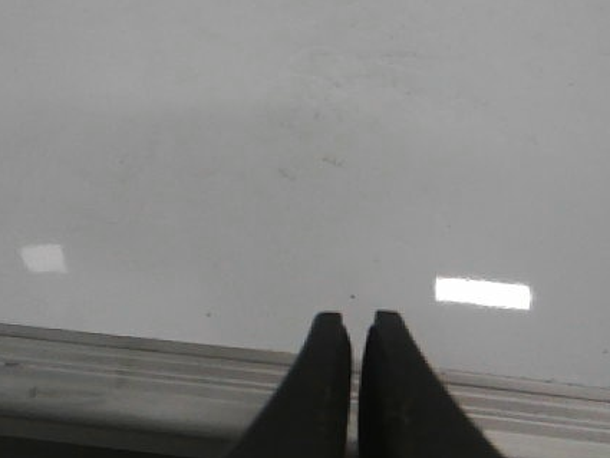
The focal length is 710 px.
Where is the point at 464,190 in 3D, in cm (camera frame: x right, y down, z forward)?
(3.8, -0.9, 16.7)

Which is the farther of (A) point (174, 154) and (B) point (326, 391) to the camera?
(A) point (174, 154)

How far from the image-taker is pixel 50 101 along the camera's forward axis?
7.06 inches

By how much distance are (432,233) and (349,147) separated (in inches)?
1.13

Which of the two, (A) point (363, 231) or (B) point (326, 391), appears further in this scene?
(A) point (363, 231)

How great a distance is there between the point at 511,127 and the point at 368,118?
35mm

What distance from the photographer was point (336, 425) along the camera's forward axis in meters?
0.08

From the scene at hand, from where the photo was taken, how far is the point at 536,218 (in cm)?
16.4

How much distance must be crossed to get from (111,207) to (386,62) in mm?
76

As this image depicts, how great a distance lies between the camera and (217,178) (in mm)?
174

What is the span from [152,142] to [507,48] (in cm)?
9.0

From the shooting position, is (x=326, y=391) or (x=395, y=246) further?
(x=395, y=246)

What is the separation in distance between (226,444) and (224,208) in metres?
0.05

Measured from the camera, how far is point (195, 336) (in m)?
0.17

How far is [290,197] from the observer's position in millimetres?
171

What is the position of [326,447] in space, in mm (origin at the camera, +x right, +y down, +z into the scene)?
(2, 23, 78)

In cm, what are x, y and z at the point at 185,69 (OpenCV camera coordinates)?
(-2.9, -3.9, 17.5)

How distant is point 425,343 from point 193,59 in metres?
0.09

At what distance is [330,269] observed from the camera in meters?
0.17

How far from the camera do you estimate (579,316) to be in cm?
16.3

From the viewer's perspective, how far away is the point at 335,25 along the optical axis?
17.0 cm
